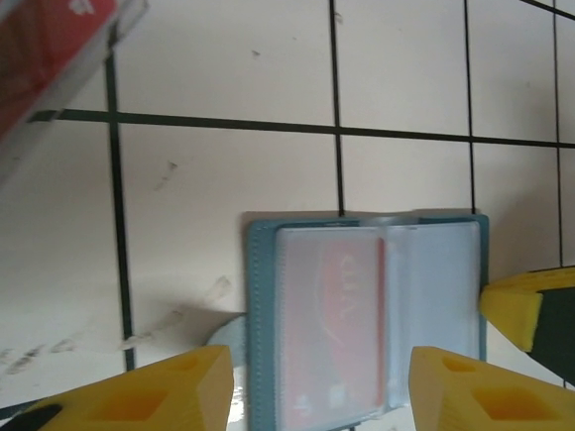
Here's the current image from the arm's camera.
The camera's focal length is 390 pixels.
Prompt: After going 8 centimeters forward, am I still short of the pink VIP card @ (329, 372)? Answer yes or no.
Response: no

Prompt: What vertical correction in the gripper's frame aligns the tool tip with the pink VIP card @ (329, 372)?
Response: down by 7.1 centimeters

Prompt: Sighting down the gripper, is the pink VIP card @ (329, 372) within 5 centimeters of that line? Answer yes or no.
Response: no

